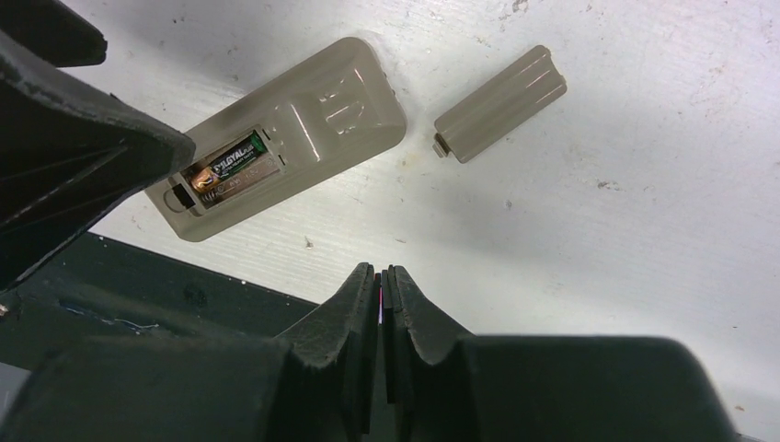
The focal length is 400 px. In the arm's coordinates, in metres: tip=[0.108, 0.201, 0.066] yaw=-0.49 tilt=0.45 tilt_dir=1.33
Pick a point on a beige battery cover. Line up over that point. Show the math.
Beige battery cover: at (501, 103)
Where the gripper would land: (379, 269)
Offset right in the picture: about 0.047 m
Offset up in the picture: about 0.052 m
Picture right, in the arm's axes = (cos(yaw), sin(yaw)) = (cos(-0.49), sin(-0.49)) = (0.882, -0.471)
Picture up, in the arm's axes = (-sin(yaw), cos(yaw)) = (0.471, 0.882)
Move = offset right * picture right + offset up * picture up = 0.047 * (0.882, -0.471) + 0.052 * (0.471, 0.882) = (0.066, 0.024) m
Goal = tip + move = (0.108, 0.201) + (0.066, 0.024) = (0.174, 0.225) m
Length of the move = sqrt(0.066^2 + 0.024^2) = 0.070 m
Lined up before the move (within 0.02 m)? 0.070 >= 0.02, so no
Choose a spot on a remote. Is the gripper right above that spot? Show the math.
Remote: at (285, 138)
Where the gripper would land: (379, 269)
Offset right in the picture: about -0.045 m
Offset up in the picture: about 0.038 m
Picture right, in the arm's axes = (cos(yaw), sin(yaw)) = (cos(-0.49), sin(-0.49)) = (0.882, -0.471)
Picture up, in the arm's axes = (-sin(yaw), cos(yaw)) = (0.471, 0.882)
Move = offset right * picture right + offset up * picture up = -0.045 * (0.882, -0.471) + 0.038 * (0.471, 0.882) = (-0.022, 0.055) m
Goal = tip + move = (0.108, 0.201) + (-0.022, 0.055) = (0.086, 0.256) m
Length of the move = sqrt((-0.022)^2 + 0.055^2) = 0.059 m
Lined up (within 0.02 m)? 0.059 >= 0.02, so no
